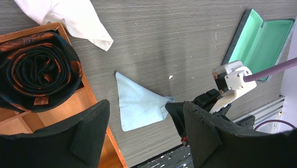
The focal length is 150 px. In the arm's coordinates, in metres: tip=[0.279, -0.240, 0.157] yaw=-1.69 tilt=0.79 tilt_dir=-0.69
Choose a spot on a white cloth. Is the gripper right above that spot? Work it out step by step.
White cloth: pixel (80, 21)
Where the gripper would land: (109, 78)
Gap right in the image ≈ -0.040 m
Gap up in the image ≈ 0.093 m
Image right, in the arm's axes = (cos(yaw), sin(yaw)) = (cos(-1.69), sin(-1.69)) = (-0.119, -0.993)
Image up, in the arm's axes = (-sin(yaw), cos(yaw)) = (0.993, -0.119)
Move = gap right * image right + gap up * image up = -0.040 * (-0.119, -0.993) + 0.093 * (0.993, -0.119) = (0.097, 0.029) m
New position = tip + move = (0.279, -0.240) + (0.097, 0.029) = (0.376, -0.211) m
Distance to move = sqrt(0.097^2 + 0.029^2) = 0.101 m
Lined up (within 0.02 m)? 0.101 >= 0.02, so no
